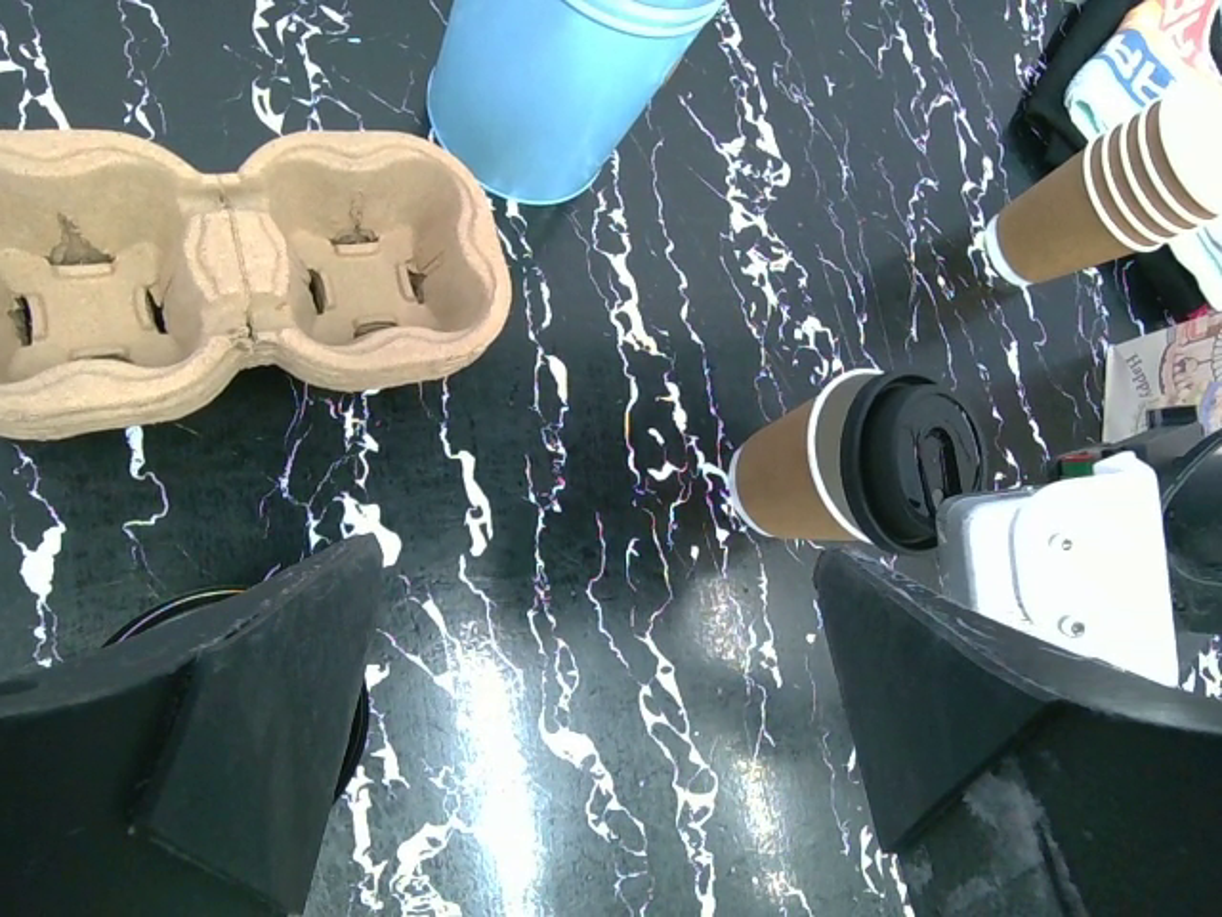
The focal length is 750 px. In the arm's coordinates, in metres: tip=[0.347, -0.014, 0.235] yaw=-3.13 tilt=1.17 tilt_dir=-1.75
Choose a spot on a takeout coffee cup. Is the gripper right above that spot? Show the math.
Takeout coffee cup: pixel (863, 463)
Going straight down, the gripper lands at: (415, 618)
Offset right in the picture ≈ 0.177 m
Offset up in the picture ≈ 0.069 m
Picture right, in the arm's axes = (cos(yaw), sin(yaw)) = (cos(-3.13), sin(-3.13)) = (-1.000, -0.012)
Picture up, in the arm's axes = (-sin(yaw), cos(yaw)) = (0.012, -1.000)
Move = offset right × picture right + offset up × picture up = 0.177 × (-1.000, -0.012) + 0.069 × (0.012, -1.000) = (-0.176, -0.071) m
Goal = tip + move = (0.347, -0.014) + (-0.176, -0.071) = (0.171, -0.085) m
Distance to move = √((-0.176)² + (-0.071)²) = 0.190 m
Lined up (within 0.02 m)? 0.190 ≥ 0.02, so no
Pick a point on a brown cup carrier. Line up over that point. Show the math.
Brown cup carrier: pixel (340, 262)
Going straight down, the gripper lands at: (415, 618)
Offset right in the picture ≈ -0.051 m
Offset up in the picture ≈ 0.157 m
Picture right, in the arm's axes = (cos(yaw), sin(yaw)) = (cos(-3.13), sin(-3.13)) = (-1.000, -0.012)
Picture up, in the arm's axes = (-sin(yaw), cos(yaw)) = (0.012, -1.000)
Move = offset right × picture right + offset up × picture up = -0.051 × (-1.000, -0.012) + 0.157 × (0.012, -1.000) = (0.053, -0.156) m
Goal = tip + move = (0.347, -0.014) + (0.053, -0.156) = (0.400, -0.170) m
Distance to move = √(0.053² + (-0.156)²) = 0.165 m
Lined up before moving (within 0.02 m)? 0.165 ≥ 0.02, so no
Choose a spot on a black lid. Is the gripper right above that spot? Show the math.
Black lid: pixel (909, 447)
Going straight down, the gripper lands at: (415, 618)
Offset right in the picture ≈ 0.194 m
Offset up in the picture ≈ 0.076 m
Picture right, in the arm's axes = (cos(yaw), sin(yaw)) = (cos(-3.13), sin(-3.13)) = (-1.000, -0.012)
Picture up, in the arm's axes = (-sin(yaw), cos(yaw)) = (0.012, -1.000)
Move = offset right × picture right + offset up × picture up = 0.194 × (-1.000, -0.012) + 0.076 × (0.012, -1.000) = (-0.193, -0.078) m
Goal = tip + move = (0.347, -0.014) + (-0.193, -0.078) = (0.154, -0.092) m
Distance to move = √((-0.193)² + (-0.078)²) = 0.208 m
Lined up (within 0.02 m)? 0.208 ≥ 0.02, so no
